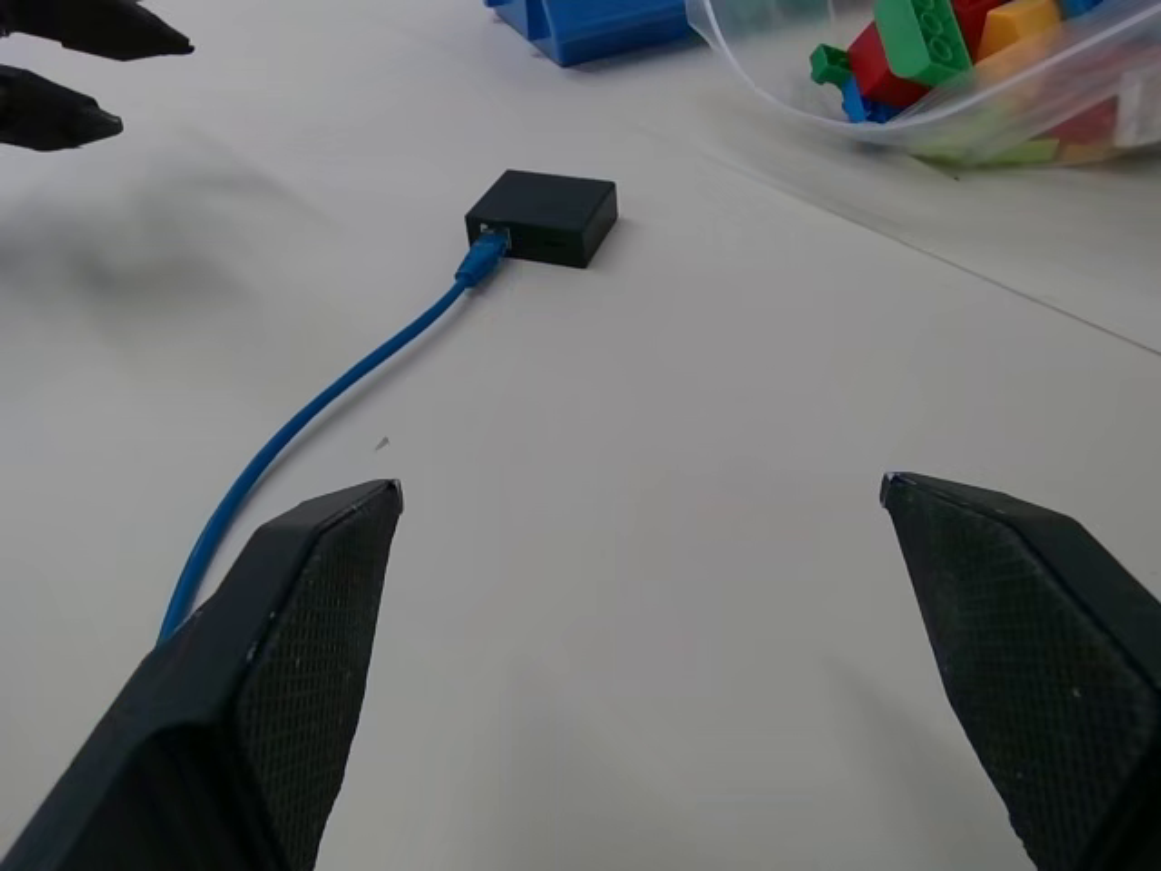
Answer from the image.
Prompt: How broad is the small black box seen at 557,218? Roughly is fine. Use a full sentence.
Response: The estimated width of the small black box seen at 557,218 is 58 mm.

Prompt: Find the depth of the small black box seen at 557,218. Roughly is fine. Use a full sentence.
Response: The small black box seen at 557,218 sits 290 mm from the camera.

